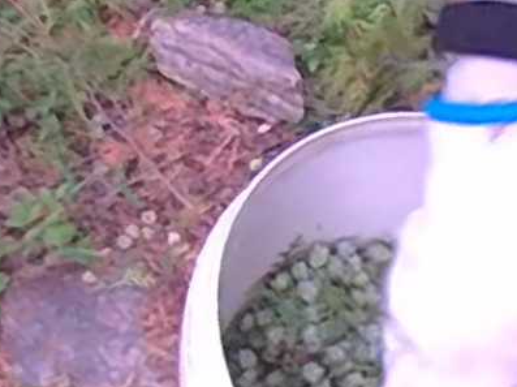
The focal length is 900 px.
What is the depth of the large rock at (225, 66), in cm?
103.5
